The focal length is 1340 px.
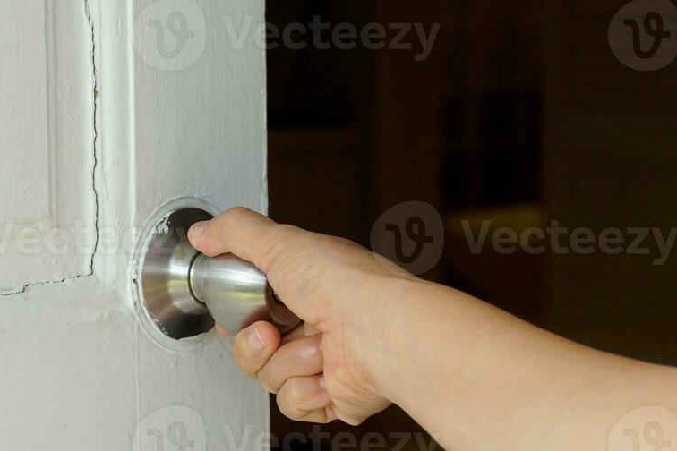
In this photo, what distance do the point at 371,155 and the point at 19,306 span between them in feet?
11.6

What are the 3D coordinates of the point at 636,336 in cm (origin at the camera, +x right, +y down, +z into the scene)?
(87, 33, 401)

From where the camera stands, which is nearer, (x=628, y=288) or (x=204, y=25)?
(x=204, y=25)

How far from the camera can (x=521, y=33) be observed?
4.34 meters

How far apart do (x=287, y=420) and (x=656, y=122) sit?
1359mm

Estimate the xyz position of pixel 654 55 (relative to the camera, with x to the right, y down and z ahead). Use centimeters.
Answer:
(94, -51, 411)

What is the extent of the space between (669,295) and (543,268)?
0.44 m

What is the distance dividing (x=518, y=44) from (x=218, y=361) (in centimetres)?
352

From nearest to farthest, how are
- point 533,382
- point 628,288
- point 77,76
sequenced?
point 533,382 → point 77,76 → point 628,288

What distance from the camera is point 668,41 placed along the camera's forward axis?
3.93 meters

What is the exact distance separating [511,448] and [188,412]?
289mm

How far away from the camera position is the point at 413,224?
494cm

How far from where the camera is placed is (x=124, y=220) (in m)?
0.89

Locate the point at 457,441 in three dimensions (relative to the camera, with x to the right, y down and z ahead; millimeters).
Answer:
(68, 124, 773)

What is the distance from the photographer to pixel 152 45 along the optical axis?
0.89 m

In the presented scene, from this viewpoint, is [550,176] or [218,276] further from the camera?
[550,176]

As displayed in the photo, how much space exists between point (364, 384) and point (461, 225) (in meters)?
3.53

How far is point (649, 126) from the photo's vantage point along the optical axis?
391cm

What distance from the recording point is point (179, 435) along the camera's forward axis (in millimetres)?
934

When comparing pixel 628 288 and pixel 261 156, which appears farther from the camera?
pixel 628 288

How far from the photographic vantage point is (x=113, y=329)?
88 cm

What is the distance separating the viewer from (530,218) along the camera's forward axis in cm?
433

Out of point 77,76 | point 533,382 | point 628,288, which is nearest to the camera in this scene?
point 533,382
